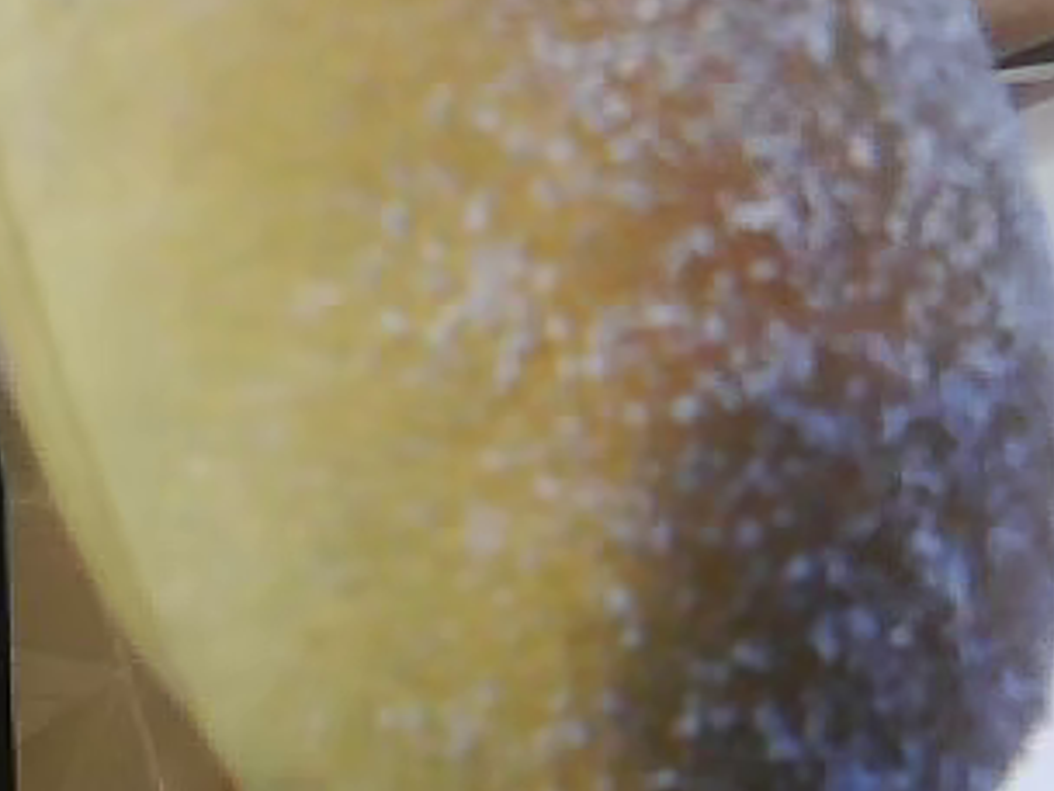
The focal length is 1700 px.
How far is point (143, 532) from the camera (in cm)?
8.2
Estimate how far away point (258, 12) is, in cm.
7.7
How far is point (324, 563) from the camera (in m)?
0.078
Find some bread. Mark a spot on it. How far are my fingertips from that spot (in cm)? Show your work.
Where the fingertips would meet: at (592, 762), depth ≈ 12.1 cm
Bread: at (469, 116), depth ≈ 7.5 cm
Ahead = object depth - fingertip depth = 7.5 - 12.1 = -4.6 cm
Right of the fingertips ≈ -0.5 cm
Down from the fingertips ≈ -3.8 cm
Distance = √(ahead² + right² + down²) = √((-4.6)² + (-0.5)² + (-3.8)²) = 6.0 cm
